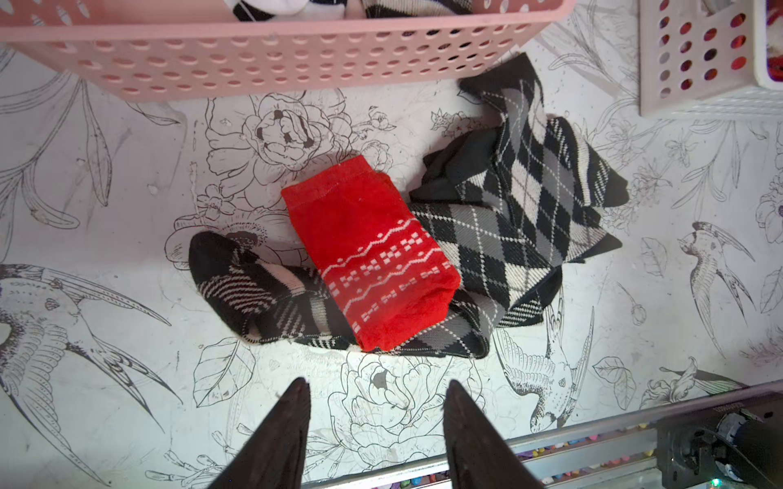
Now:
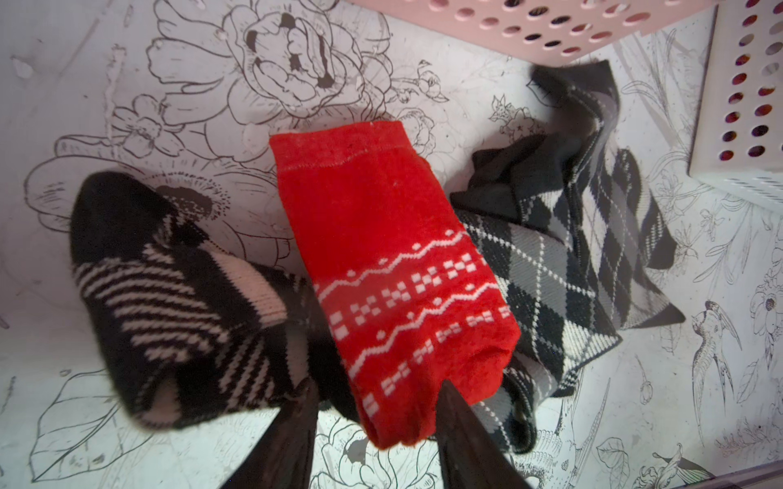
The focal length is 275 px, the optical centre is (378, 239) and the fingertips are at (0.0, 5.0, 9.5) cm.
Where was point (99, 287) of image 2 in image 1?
[213, 291]
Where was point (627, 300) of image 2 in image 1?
[566, 239]
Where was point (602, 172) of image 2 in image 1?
[531, 144]
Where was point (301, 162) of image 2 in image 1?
[300, 201]
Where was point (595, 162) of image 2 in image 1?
[517, 140]
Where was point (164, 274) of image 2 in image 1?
[241, 278]
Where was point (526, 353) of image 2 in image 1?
[478, 291]
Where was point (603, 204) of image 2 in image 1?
[535, 169]
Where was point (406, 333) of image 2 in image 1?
[376, 288]
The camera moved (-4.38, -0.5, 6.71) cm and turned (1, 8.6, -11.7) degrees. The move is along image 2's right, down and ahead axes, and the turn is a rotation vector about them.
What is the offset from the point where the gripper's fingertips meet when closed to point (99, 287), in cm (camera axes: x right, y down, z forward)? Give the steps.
Same point in image 1: (213, 291)
Lens distortion: small
Without the rotation = (213, 291) rotated by (-1, -8.6, 11.7) degrees = (142, 259)
Disparity in x = 142 - 99 = 43 px
Pixels from centre = 142 - 378 = -236 px
Depth = (focal length * move right - pixels from centre * move ahead) / disparity = (275 * (-4.38) - (-236) * 6.71) / 43 = (-1204.5 - (-1583.56)) / 43 = 379.06 / 43 = 8.8 cm
Right of the camera = (x - centre x) * depth / focal length = (99 - 378) * 8.8 / 275 = -8.9 cm
Down from the camera = (y - centre y) * depth / focal length = (287 - 239) * 8.8 / 275 = 1.5 cm
From the fingertips = (right, down, depth) - fingertips = (-8.9, 1.5, 8.8) - (0.0, 5.0, 9.5) = (-8.9, -3.5, -0.7) cm
Between the fingers? no
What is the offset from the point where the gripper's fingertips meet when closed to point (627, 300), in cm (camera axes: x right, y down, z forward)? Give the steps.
Same point in image 1: (566, 239)
Lens distortion: small
Without the rotation = (566, 239) rotated by (-1, -8.6, 11.7) degrees = (507, 275)
Disparity in x = 507 - 627 = -120 px
Pixels from centre = 507 - 378 = 129 px
Depth = (focal length * move right - pixels from centre * move ahead) / disparity = (275 * (-4.38) - 129 * 6.71) / (-120) = (-1204.5 - 865.59) / (-120) = -2070.09 / (-120) = 17.3 cm
Right of the camera: about 15.8 cm
Down from the camera: about 3.6 cm
From the fingertips = (right, down, depth) - fingertips = (15.8, 3.6, 17.3) - (0.0, 5.0, 9.5) = (15.8, -1.4, 7.8) cm
Between the fingers? no
